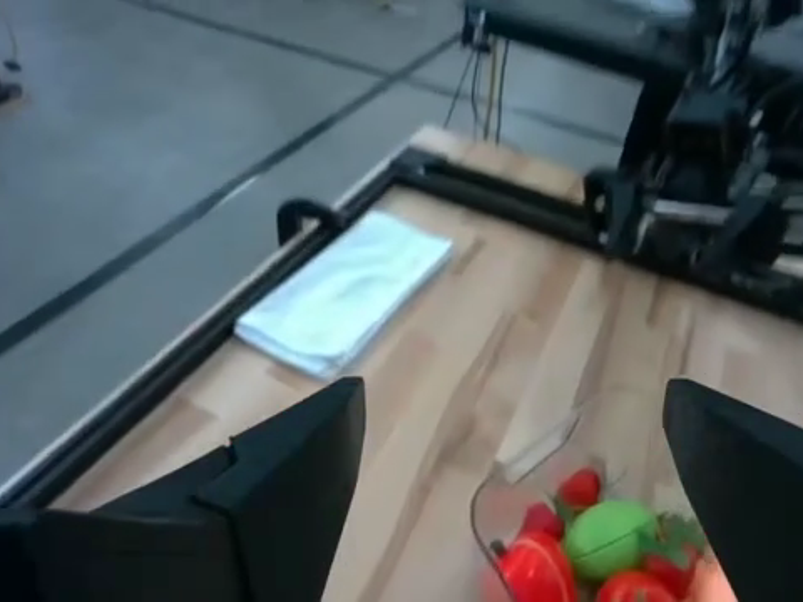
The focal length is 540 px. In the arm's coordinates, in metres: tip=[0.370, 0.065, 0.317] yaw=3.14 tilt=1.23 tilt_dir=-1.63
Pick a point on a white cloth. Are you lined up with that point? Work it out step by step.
White cloth: at (317, 320)
Going straight down, the gripper lands: below the image
Gap right in the image ≈ -0.120 m
Gap up in the image ≈ 0.325 m
Image right, in the arm's axes = (cos(yaw), sin(yaw)) = (cos(3.14), sin(3.14)) = (-1.000, 0.002)
Image up, in the arm's axes = (-sin(yaw), cos(yaw)) = (-0.002, -1.000)
Move = gap right · image right + gap up · image up = -0.120 · (-1.000, 0.002) + 0.325 · (-0.002, -1.000) = (0.119, -0.325) m
Target = tip + move = (0.370, 0.065) + (0.119, -0.325) = (0.489, -0.260) m
Distance to move = √(0.119² + (-0.325)²) = 0.346 m
Lined up (within 0.02 m)? 0.346 ≥ 0.02, so no
